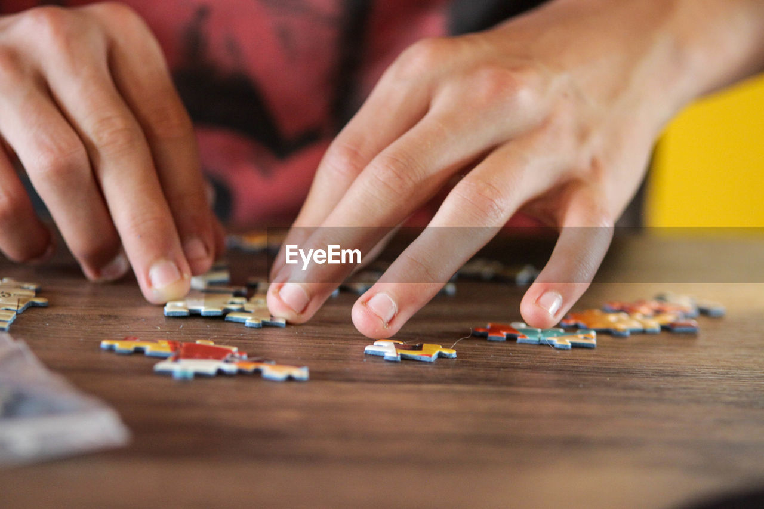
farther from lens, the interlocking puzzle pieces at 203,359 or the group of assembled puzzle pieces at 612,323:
the group of assembled puzzle pieces
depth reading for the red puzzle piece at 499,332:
28.1 cm
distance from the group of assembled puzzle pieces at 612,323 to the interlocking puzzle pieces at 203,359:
13.7 cm
